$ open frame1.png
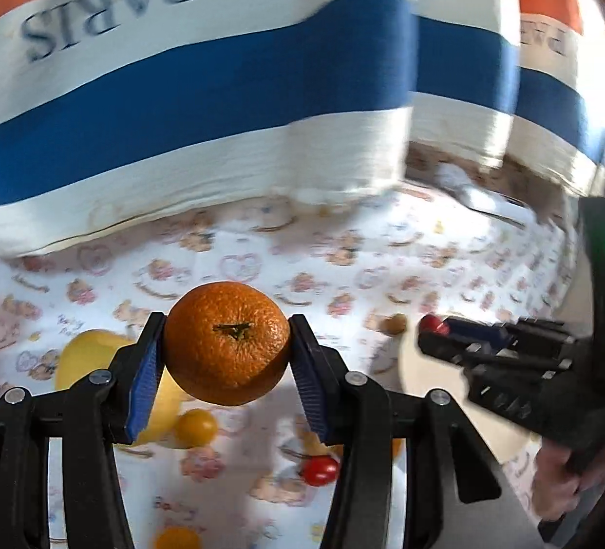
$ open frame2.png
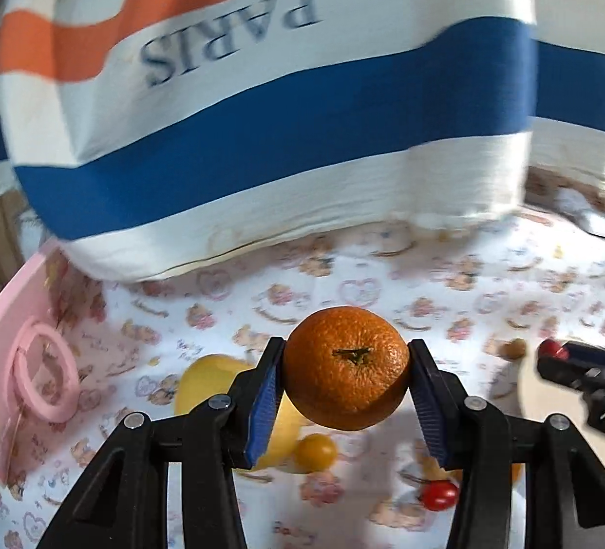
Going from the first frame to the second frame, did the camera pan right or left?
Left
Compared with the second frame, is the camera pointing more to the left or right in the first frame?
Right
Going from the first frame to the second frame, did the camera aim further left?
Yes
